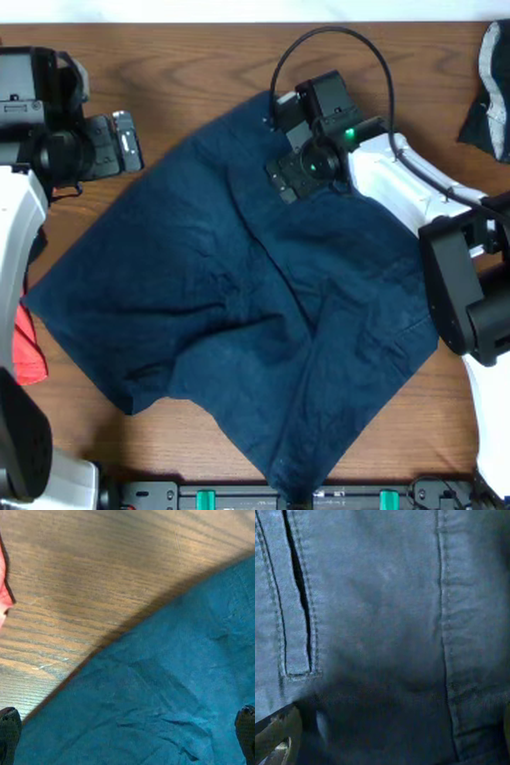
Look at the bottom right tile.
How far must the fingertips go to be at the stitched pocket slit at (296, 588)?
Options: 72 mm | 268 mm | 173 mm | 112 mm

72 mm

